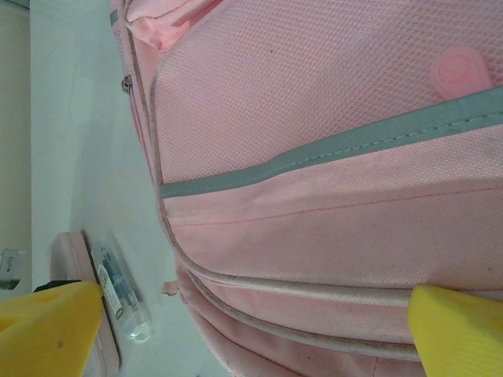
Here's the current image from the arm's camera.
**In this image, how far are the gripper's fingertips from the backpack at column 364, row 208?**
Roughly 50mm.

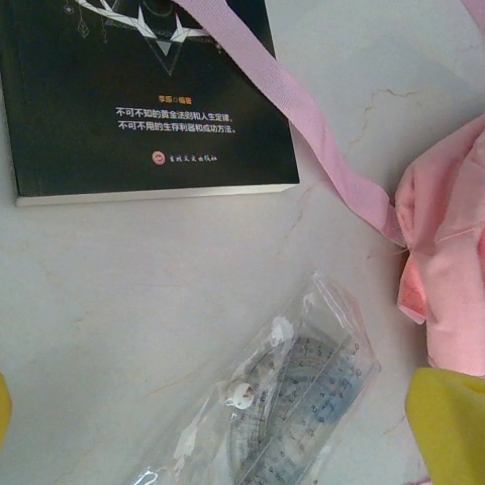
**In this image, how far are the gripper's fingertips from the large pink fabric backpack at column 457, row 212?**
Roughly 217mm.

